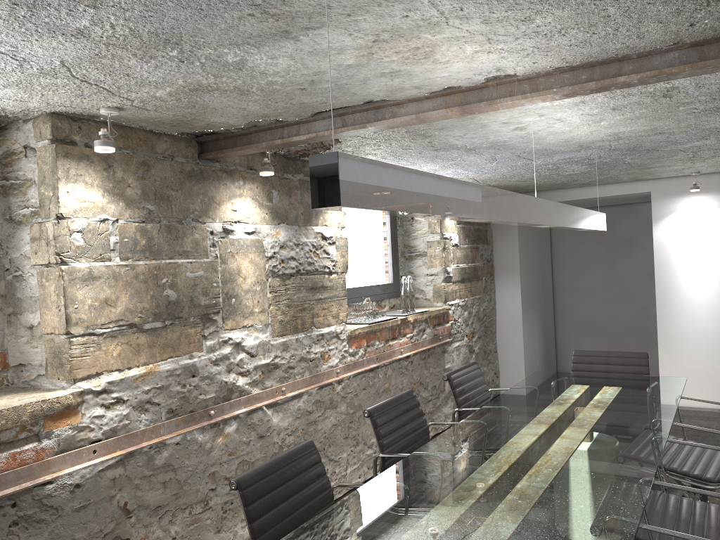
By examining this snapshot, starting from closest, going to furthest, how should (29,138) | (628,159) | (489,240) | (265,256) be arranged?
1. (29,138)
2. (265,256)
3. (628,159)
4. (489,240)

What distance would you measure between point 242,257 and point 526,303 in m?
4.24

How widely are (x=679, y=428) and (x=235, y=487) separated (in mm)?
4417

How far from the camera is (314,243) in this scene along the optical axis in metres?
3.83

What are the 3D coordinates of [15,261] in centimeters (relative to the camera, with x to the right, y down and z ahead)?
(-140, -3, 254)

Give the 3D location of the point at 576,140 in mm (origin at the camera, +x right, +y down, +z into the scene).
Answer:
(1265, -753, 3637)

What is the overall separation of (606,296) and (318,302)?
189 inches

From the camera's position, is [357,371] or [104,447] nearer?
[104,447]

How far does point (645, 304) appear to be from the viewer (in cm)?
722

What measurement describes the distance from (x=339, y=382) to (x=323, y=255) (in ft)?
2.73

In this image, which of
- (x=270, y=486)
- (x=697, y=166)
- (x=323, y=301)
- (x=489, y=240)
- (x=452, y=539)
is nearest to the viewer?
(x=452, y=539)

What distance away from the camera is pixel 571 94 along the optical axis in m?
2.20

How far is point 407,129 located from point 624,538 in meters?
2.02

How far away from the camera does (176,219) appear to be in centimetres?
291

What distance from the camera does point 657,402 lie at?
321 cm

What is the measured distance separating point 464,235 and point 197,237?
3.51 metres

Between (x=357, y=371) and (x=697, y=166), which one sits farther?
(x=697, y=166)

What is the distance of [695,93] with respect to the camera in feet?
8.64

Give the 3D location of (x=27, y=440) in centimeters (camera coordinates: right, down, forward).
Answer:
(-120, 61, 224)

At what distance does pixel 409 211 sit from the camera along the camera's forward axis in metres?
1.55

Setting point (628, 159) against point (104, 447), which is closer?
point (104, 447)

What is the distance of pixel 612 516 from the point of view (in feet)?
6.13

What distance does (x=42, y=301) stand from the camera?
246 centimetres
